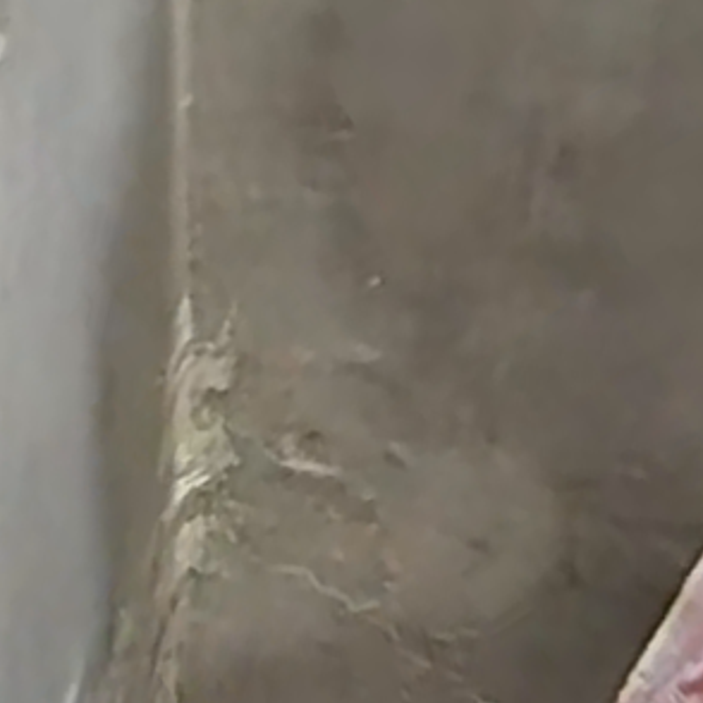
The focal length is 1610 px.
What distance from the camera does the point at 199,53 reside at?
0.477 meters

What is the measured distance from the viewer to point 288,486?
62.8cm

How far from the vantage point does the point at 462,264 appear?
52.5 cm

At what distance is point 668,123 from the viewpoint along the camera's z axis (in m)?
0.463

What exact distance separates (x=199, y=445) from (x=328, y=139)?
0.166m

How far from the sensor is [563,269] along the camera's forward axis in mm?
519

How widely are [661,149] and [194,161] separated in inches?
5.68

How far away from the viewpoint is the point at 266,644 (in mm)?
717

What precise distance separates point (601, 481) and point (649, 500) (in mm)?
20

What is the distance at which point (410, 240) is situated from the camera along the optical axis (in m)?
0.521

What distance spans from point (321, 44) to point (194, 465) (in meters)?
0.216

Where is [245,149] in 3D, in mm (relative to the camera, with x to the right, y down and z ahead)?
(-33, -63, 501)

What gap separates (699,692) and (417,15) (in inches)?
9.93

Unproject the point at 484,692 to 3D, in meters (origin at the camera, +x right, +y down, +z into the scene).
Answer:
(0.060, 0.153, 0.718)

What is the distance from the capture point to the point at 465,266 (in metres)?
0.526

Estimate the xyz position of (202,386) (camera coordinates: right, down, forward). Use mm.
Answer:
(-54, 13, 586)

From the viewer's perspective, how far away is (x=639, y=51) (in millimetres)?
446

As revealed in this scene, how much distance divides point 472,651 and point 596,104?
309mm
